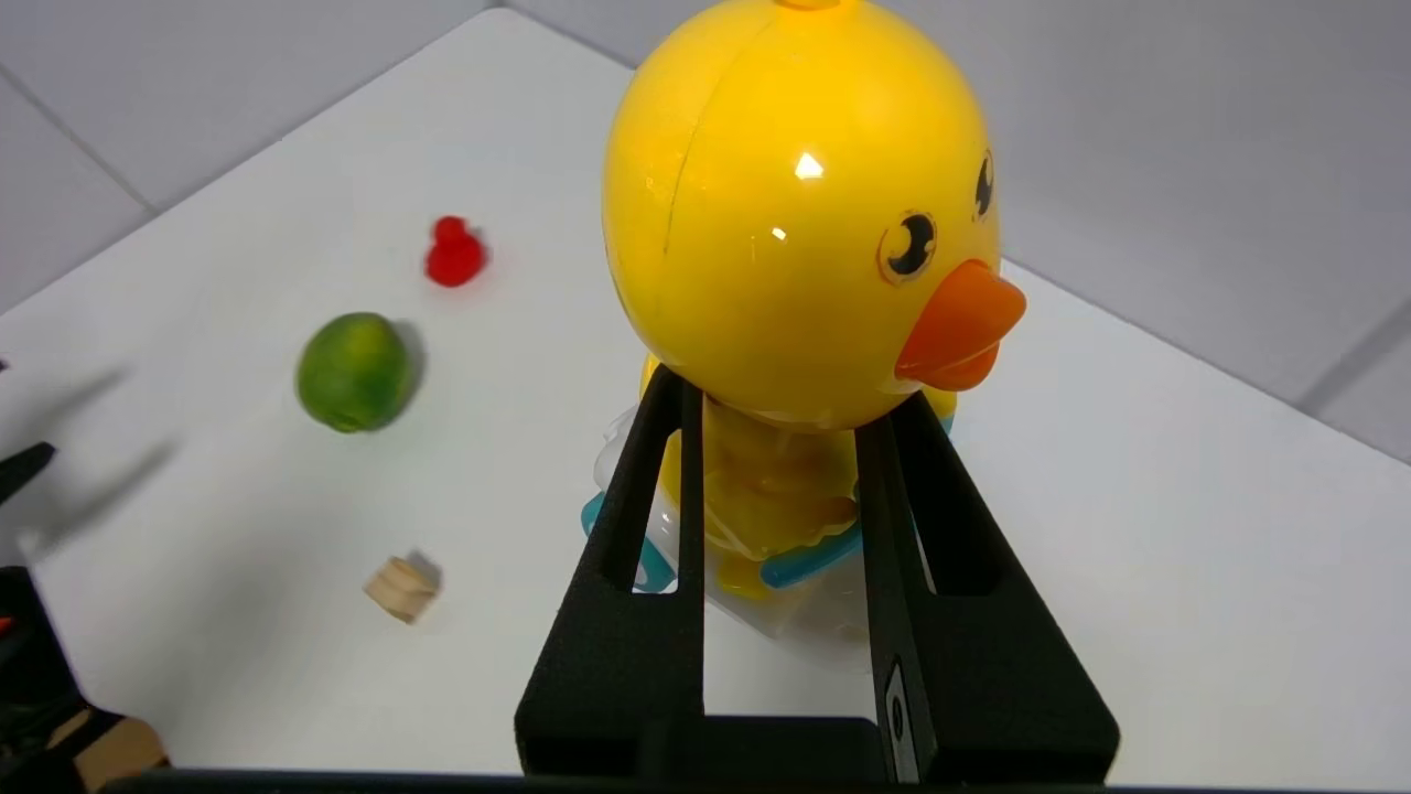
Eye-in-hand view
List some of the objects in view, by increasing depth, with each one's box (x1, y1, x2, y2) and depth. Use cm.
small wooden block: [364, 557, 438, 623], 40.5 cm
green round fruit: [297, 312, 413, 433], 45.7 cm
small red object: [426, 216, 485, 287], 54.0 cm

